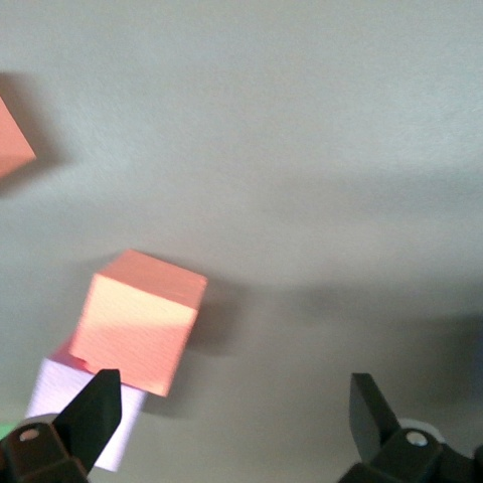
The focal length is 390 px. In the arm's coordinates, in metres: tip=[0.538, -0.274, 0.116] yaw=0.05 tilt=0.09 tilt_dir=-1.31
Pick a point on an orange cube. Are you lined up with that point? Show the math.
Orange cube: pixel (137, 317)
Where the gripper would land: (243, 301)
Offset right in the image ≈ -0.058 m
Offset up in the image ≈ 0.012 m (as if seen from straight overhead; perspective puts the point's pixel below the landing spot)
Image right, in the arm's axes = (cos(yaw), sin(yaw)) = (cos(0.05), sin(0.05)) = (0.999, 0.050)
Image up, in the arm's axes = (-sin(yaw), cos(yaw)) = (-0.050, 0.999)
Move = offset right × image right + offset up × image up = -0.058 × (0.999, 0.050) + 0.012 × (-0.050, 0.999) = (-0.059, 0.009) m
Goal = tip + move = (0.538, -0.274) + (-0.059, 0.009) = (0.479, -0.265) m
Length of the move = √((-0.059)² + 0.009²) = 0.060 m
Lined up (within 0.02 m)? 0.060 ≥ 0.02, so no
